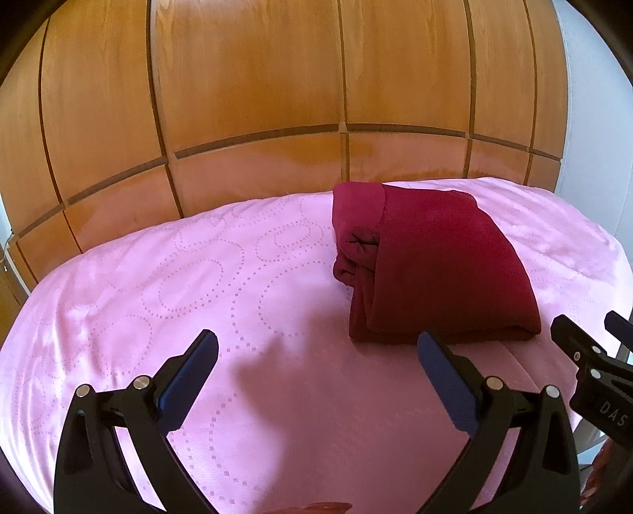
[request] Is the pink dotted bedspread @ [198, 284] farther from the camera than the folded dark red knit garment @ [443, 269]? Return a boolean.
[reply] True
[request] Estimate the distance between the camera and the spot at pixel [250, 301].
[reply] The spot at pixel [250, 301] sits about 10.1 in away.
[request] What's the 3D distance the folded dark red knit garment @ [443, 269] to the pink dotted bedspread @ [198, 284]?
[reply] It comes to 11.0 in.
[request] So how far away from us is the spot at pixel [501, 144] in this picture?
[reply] Around 20.7 in.
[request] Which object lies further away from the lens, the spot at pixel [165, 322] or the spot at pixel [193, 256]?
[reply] The farther one is the spot at pixel [193, 256].
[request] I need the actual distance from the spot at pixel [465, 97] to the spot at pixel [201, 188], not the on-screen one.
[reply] Close to 26.8 in.
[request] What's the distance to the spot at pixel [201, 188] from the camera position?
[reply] I'd estimate 17.7 in.
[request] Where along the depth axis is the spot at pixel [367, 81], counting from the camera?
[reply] Depth: 15.2 in.
